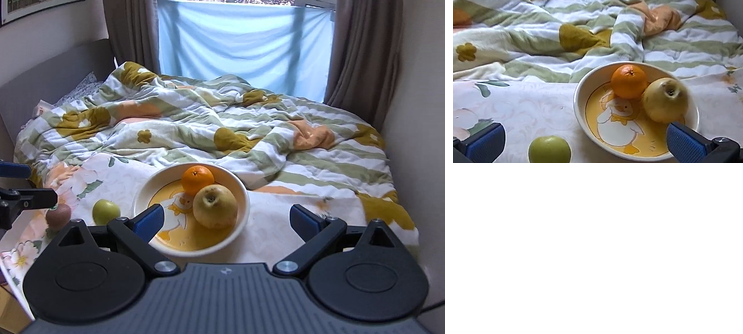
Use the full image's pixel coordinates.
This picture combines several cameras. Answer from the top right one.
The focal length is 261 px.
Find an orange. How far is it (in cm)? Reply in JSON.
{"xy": [629, 81], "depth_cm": 39.9}
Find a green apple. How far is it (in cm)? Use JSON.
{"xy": [550, 155], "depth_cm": 29.5}
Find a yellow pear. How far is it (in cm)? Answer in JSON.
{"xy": [665, 104], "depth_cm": 35.9}
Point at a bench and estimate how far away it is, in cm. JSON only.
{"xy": [522, 108], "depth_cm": 40.0}
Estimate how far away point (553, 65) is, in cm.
76.8
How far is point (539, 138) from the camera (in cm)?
30.9
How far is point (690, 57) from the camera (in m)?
0.85
